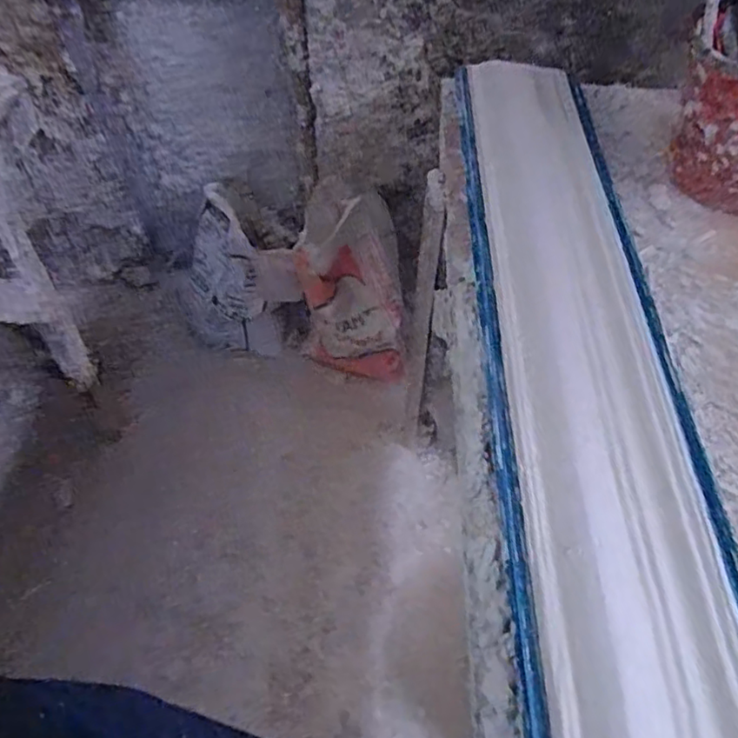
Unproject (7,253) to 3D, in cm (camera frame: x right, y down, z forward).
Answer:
(-64.8, -20.4, 116.7)

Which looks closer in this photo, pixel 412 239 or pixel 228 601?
pixel 228 601

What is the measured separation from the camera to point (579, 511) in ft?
1.713

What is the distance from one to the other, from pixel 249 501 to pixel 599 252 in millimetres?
1131

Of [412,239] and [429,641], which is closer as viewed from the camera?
[429,641]

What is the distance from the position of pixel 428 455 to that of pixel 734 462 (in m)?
0.952

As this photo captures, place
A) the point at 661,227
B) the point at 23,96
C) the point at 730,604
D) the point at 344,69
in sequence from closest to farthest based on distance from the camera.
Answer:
the point at 730,604 → the point at 661,227 → the point at 23,96 → the point at 344,69

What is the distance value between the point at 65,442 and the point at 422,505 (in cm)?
96.0

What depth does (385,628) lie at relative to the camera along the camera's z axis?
1.323 m

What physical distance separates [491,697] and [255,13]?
137.4cm

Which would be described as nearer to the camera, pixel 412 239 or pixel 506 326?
pixel 506 326

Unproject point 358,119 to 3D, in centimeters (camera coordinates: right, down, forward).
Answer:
(-1.8, -55.0, 141.6)

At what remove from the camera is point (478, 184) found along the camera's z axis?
0.838 meters

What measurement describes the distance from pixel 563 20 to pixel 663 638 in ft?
4.013

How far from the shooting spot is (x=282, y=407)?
1716 millimetres

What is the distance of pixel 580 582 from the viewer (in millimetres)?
485

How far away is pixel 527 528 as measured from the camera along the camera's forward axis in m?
0.524

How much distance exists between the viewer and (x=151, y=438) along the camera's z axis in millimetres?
1695

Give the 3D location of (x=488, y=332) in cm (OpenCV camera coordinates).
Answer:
(13.4, -3.8, 67.8)

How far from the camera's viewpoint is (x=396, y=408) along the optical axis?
1621mm

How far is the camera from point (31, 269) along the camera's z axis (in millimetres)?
1230

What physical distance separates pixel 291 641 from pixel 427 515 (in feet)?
1.380

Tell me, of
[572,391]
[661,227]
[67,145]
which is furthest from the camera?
[67,145]
